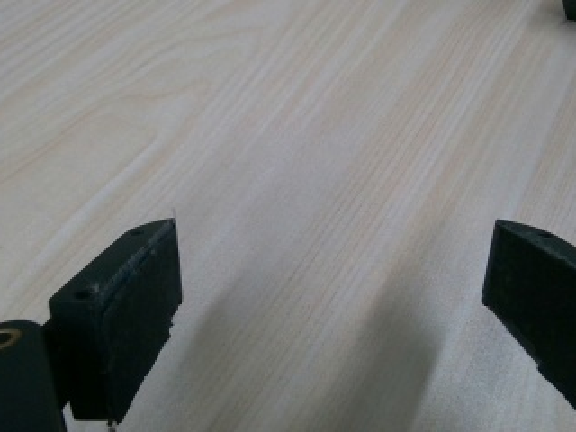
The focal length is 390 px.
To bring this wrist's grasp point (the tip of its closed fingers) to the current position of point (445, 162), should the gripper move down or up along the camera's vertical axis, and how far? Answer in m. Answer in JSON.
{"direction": "up", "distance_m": 0.027}

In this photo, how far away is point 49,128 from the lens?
14.8cm

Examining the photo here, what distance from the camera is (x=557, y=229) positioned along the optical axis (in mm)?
132

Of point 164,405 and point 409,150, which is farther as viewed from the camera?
point 409,150

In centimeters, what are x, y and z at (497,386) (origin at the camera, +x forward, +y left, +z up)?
(11.0, -6.0, -4.9)

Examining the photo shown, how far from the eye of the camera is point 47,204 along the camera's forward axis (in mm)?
134

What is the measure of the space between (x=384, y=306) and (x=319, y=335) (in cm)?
2.2

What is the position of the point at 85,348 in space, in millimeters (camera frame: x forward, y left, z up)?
(65, 33, -22)

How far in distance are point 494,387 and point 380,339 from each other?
0.034m

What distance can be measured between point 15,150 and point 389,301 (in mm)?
141

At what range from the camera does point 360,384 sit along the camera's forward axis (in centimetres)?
11.0

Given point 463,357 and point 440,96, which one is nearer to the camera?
point 463,357

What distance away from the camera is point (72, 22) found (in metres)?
0.174

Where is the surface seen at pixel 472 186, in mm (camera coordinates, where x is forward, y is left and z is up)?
(139, -67, 11)

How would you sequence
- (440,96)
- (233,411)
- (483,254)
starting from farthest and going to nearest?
(440,96), (483,254), (233,411)

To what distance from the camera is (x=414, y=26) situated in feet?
0.581

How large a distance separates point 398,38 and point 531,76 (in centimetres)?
6.0

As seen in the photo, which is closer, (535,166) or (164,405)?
(164,405)

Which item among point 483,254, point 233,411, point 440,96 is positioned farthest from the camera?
point 440,96

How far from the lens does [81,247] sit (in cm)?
12.7

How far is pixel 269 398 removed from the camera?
108mm

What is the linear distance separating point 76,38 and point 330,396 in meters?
0.174

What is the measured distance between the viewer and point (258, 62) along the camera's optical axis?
0.165 metres

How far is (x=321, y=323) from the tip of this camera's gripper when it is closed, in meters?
0.025

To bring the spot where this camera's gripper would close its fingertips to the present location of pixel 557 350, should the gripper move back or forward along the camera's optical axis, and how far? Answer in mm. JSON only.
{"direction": "back", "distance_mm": 40}

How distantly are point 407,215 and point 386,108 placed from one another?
4.7 cm

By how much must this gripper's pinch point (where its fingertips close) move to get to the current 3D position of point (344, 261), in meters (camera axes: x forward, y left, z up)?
(0.013, -0.006, -0.007)
